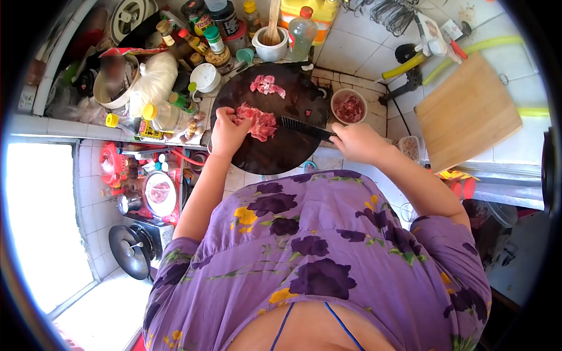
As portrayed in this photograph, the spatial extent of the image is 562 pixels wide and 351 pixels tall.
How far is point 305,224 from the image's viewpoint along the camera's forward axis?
0.21 meters

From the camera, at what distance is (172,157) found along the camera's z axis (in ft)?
2.59

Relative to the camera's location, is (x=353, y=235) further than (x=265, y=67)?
No

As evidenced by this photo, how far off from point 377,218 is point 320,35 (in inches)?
19.94

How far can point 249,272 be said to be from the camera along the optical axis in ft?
0.57

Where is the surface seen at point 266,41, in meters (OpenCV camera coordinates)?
(-0.047, -0.391, 0.434)

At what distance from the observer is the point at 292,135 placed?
0.47 meters

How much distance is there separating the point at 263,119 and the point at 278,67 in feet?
0.67

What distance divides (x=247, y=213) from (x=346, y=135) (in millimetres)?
240

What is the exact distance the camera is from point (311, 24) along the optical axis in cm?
33.2

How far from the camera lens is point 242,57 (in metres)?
0.47

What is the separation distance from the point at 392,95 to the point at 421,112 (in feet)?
1.06

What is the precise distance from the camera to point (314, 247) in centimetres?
19.2

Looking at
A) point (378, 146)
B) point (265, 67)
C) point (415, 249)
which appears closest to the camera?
point (415, 249)

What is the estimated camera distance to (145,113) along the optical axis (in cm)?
33.8

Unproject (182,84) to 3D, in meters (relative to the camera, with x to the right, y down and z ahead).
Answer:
(-0.274, -0.244, 0.398)

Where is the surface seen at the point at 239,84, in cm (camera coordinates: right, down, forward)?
(-11.9, -24.6, 45.5)

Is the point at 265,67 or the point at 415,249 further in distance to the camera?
the point at 265,67

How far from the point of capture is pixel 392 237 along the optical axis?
0.18 metres

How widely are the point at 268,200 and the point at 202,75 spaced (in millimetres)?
387

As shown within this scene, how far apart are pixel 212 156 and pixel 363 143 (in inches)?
11.91

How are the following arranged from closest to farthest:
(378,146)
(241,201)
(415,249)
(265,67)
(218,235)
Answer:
1. (415,249)
2. (218,235)
3. (241,201)
4. (378,146)
5. (265,67)
